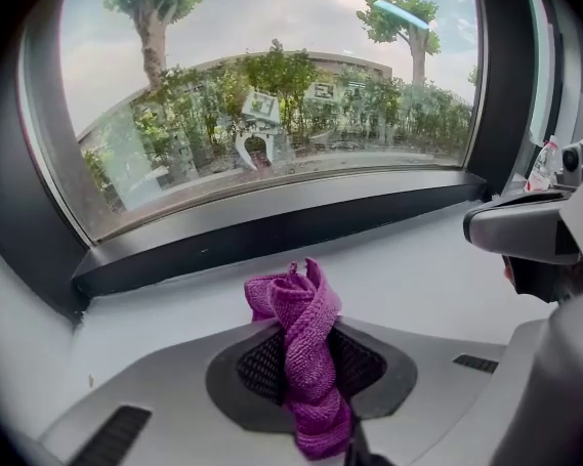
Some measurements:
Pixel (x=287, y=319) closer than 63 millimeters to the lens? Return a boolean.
False
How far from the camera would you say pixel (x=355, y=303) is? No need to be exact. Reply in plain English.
About 128 millimeters.
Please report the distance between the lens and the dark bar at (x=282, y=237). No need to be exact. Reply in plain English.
Around 169 millimeters.
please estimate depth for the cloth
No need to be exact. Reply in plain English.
I'd say 69 millimeters.
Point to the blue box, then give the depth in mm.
I don't see the blue box anywhere in the frame.
